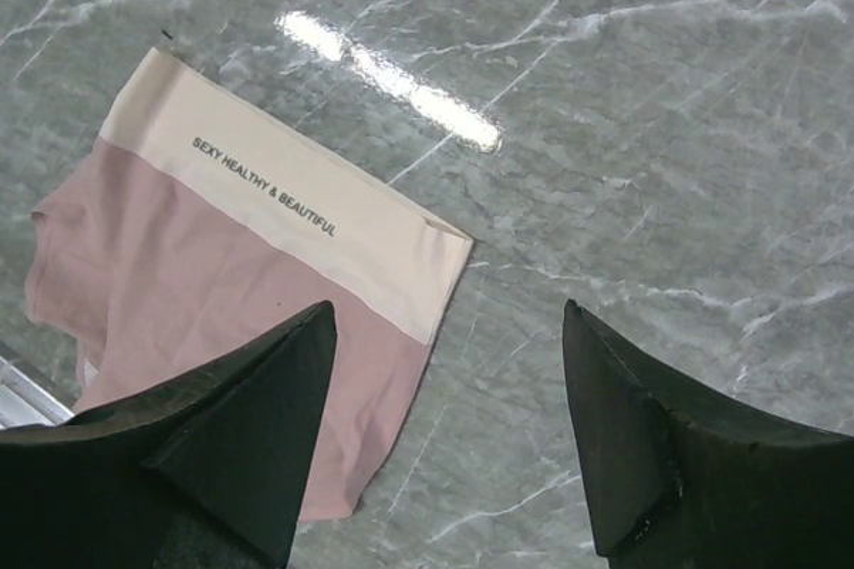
[request] Need the left-right offset of the pink-beige underwear at pixel (x=213, y=307) wrt the fingertips. [inches] Leave out the unit. Use signs: + is right.
[reply] -7.1
[request] How far ahead of the fingertips, along the approach axis, is the pink-beige underwear at pixel (x=213, y=307) in inches? Leave out the unit.
[reply] 5.8
